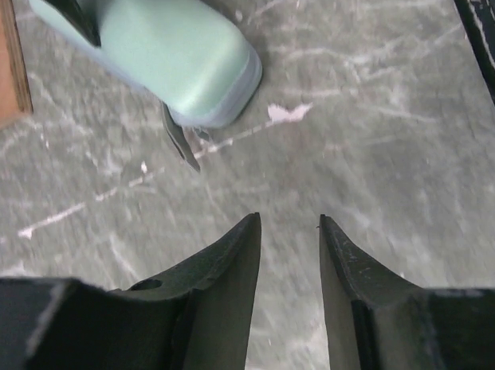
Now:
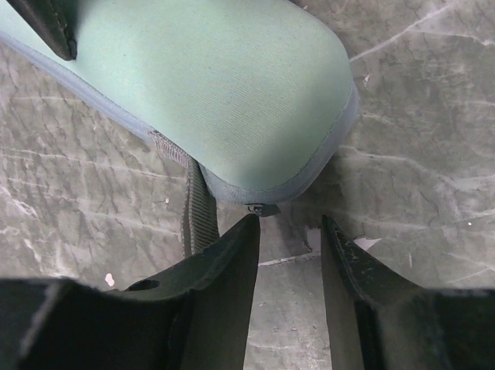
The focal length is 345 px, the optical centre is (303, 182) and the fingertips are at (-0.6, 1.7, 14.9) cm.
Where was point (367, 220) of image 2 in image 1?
[304, 92]
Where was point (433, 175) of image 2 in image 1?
[341, 57]
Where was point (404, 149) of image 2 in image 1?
[323, 43]
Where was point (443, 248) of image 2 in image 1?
[351, 102]
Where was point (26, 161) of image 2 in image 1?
[84, 97]
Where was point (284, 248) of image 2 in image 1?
[240, 123]
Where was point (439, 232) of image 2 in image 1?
[348, 92]
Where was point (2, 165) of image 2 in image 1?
[68, 104]
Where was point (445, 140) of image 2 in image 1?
[347, 34]
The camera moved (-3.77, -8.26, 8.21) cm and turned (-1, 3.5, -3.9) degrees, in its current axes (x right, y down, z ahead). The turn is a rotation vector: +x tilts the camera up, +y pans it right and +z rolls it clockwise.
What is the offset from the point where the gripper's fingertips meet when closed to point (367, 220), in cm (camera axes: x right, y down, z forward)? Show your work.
In image 1: (304, 92)
Lens distortion: small
Without the rotation = (304, 92) rotated by (1, -3.5, 3.9) degrees = (289, 85)
Disparity in y = 85 - 220 = -135 px
Pixels from centre = 85 - 182 = -97 px
Depth = (focal length × move down - pixels from centre × move ahead) / disparity = (345 × (-8.26) - (-97) × 8.21) / (-135) = (-2849.7 - (-796.37)) / (-135) = -2053.33 / (-135) = 15.2 cm
Right of the camera = (x - centre x) × depth / focal length = (367 - 303) × 15.2 / 345 = 2.8 cm
Down from the camera = (y - centre y) × depth / focal length = (220 - 182) × 15.2 / 345 = 1.7 cm
Offset = (right, down, depth) - fingertips = (2.8, 1.7, 15.2) - (-0.6, 1.7, 14.9) = (3.4, 0.0, 0.3) cm
Between the fingers? maybe
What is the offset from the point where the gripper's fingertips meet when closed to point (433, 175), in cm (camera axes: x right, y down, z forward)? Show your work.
In image 1: (341, 57)
Lens distortion: small
Without the rotation = (341, 57) rotated by (1, -3.5, 3.9) degrees = (329, 53)
Disparity in y = 53 - 175 = -122 px
Pixels from centre = 53 - 182 = -129 px
Depth = (focal length × move down - pixels from centre × move ahead) / disparity = (345 × (-8.26) - (-129) × 8.21) / (-122) = (-2849.7 - (-1059.09)) / (-122) = -1790.61 / (-122) = 14.7 cm
Right of the camera = (x - centre x) × depth / focal length = (433 - 303) × 14.7 / 345 = 5.5 cm
Down from the camera = (y - centre y) × depth / focal length = (175 - 182) × 14.7 / 345 = -0.3 cm
Offset = (right, down, depth) - fingertips = (5.5, -0.3, 14.7) - (-0.6, 1.7, 14.9) = (6.1, -2.0, -0.2) cm
Between the fingers? no
